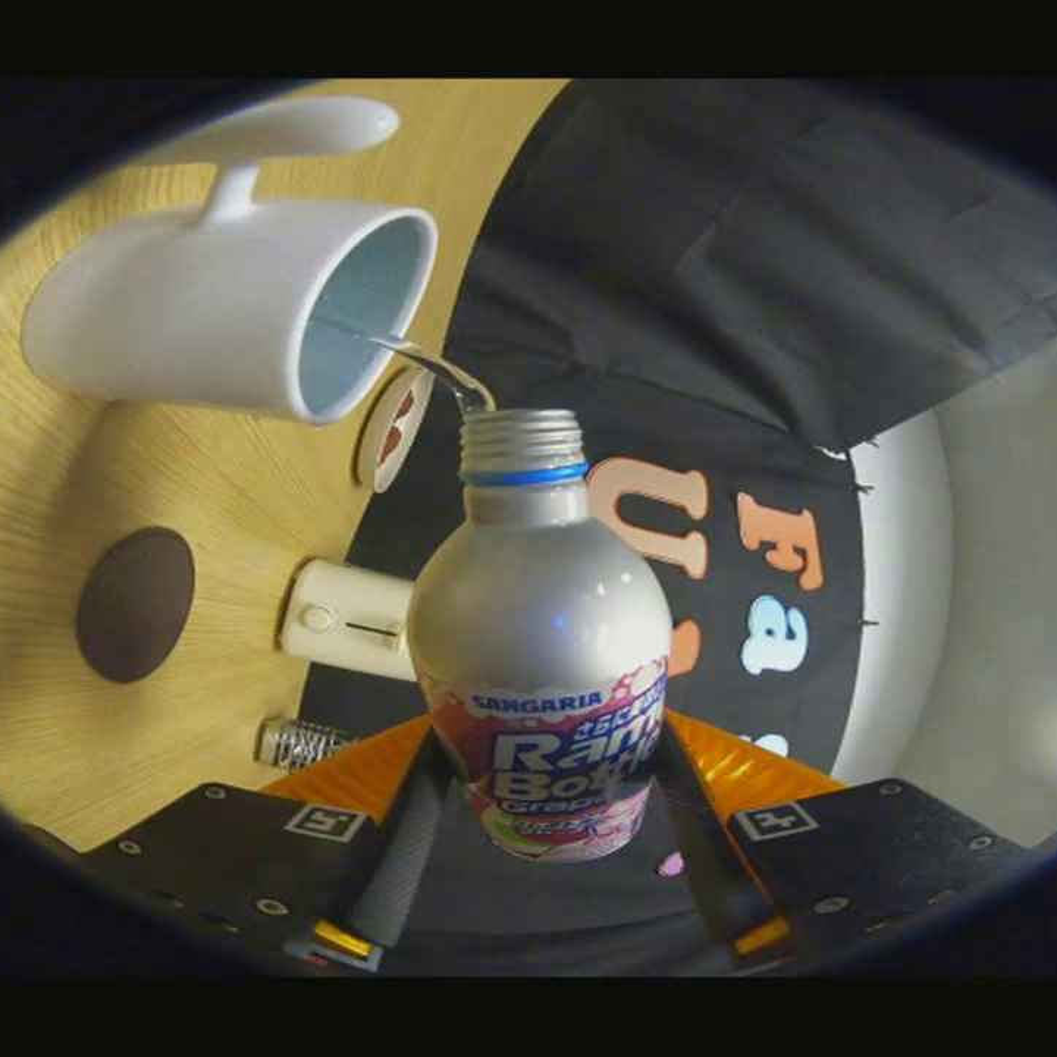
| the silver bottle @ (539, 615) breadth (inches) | 2.2 |
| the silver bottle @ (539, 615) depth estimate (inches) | 3.6 |
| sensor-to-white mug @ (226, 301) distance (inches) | 2.5 |
